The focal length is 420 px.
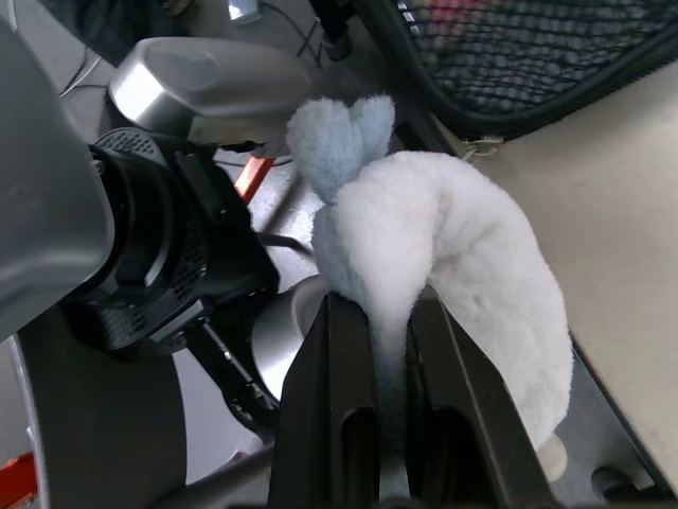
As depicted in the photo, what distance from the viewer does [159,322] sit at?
0.545 ft

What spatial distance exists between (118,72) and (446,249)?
0.871ft

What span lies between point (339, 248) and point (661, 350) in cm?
19.2

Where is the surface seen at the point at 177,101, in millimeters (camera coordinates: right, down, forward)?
(-101, -99, 269)

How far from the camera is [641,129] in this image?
0.19 meters

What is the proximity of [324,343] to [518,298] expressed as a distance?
0.05 m

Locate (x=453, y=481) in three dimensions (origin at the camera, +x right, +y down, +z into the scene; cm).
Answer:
(1.8, 3.4, 6.2)

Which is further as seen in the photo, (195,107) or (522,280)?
(195,107)

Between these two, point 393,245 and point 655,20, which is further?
point 655,20

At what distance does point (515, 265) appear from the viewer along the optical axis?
3.88 inches

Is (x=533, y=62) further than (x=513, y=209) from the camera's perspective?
Yes

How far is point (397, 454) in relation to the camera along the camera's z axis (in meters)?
0.07

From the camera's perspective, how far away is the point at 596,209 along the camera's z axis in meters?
0.19

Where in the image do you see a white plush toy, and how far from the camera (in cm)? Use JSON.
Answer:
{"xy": [445, 265], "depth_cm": 9.8}

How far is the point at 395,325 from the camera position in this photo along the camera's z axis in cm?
7.1

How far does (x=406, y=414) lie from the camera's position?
0.07 metres

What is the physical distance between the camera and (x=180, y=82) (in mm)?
271

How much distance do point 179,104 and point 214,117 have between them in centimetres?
3.0
